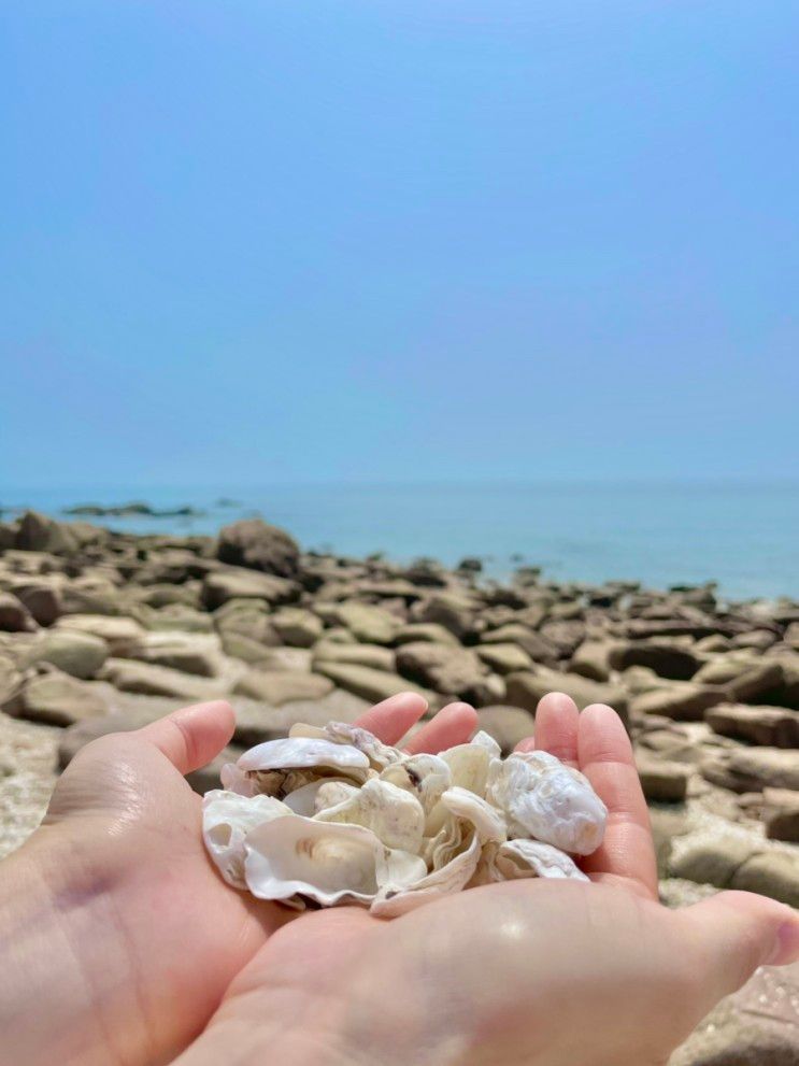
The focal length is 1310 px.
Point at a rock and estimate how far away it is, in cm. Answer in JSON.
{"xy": [291, 713], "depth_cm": 447.6}
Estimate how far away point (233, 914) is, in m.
2.43
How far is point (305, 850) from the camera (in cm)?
247.9
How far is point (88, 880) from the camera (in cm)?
239.9
